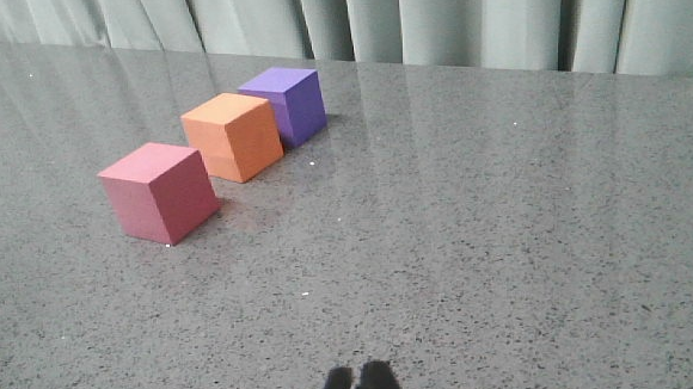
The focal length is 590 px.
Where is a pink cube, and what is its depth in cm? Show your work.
Pixel: (158, 187)
Edge pixels: (115, 214), (206, 173)
Apparent size = √((206 − 115)² + (214 − 173)²) = 100 px
True size ≈ 8.1 cm
Distance from the camera = focal length × true size / apparent size = 590 × 8.1 / 100 = 47.8 cm
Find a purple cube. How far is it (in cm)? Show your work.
Pixel: (290, 88)
Edge pixels: (269, 70), (315, 132)
Apparent size = √((315 − 269)² + (132 − 70)²) = 77 px
True size ≈ 7.9 cm
Distance from the camera = focal length × true size / apparent size = 590 × 7.9 / 77 = 60.5 cm
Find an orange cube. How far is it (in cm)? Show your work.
Pixel: (232, 128)
Edge pixels: (215, 98), (257, 173)
Apparent size = √((257 − 215)² + (173 − 98)²) = 86 px
True size ≈ 8.4 cm
Distance from the camera = focal length × true size / apparent size = 590 × 8.4 / 86 = 57.6 cm
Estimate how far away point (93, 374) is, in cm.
37.2
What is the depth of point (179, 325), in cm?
39.8
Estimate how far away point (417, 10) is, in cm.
71.6
